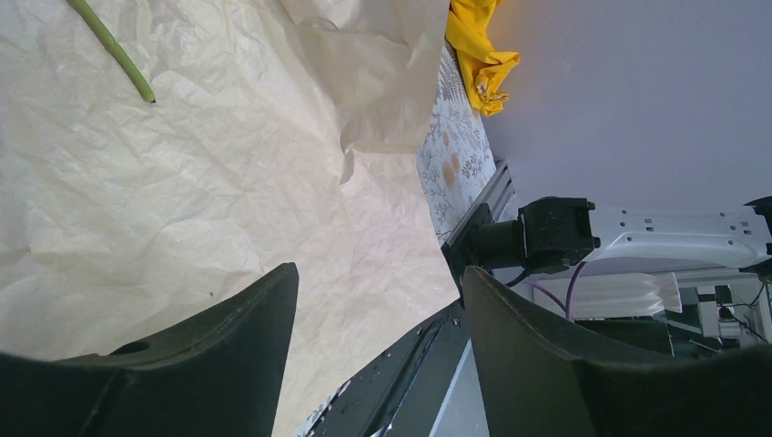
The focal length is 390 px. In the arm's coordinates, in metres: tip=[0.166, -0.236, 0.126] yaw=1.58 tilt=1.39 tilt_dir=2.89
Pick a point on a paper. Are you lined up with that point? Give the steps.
Paper: pixel (188, 190)
Spot straight below the gripper: (207, 301)
Offset right in the picture ~ -0.022 m
Offset up in the picture ~ 0.057 m
Picture right, in the arm's axes = (cos(yaw), sin(yaw)) = (cos(1.58), sin(1.58)) = (-0.009, 1.000)
Picture up, in the arm's axes = (-sin(yaw), cos(yaw)) = (-1.000, -0.009)
Move = offset right * picture right + offset up * picture up = -0.022 * (-0.009, 1.000) + 0.057 * (-1.000, -0.009) = (-0.057, -0.023) m
Target = tip + move = (0.166, -0.236) + (-0.057, -0.023) = (0.109, -0.259) m
Distance to move = sqrt((-0.057)**2 + (-0.023)**2) = 0.061 m
Lined up (within 0.02 m)? 0.061 >= 0.02, so no
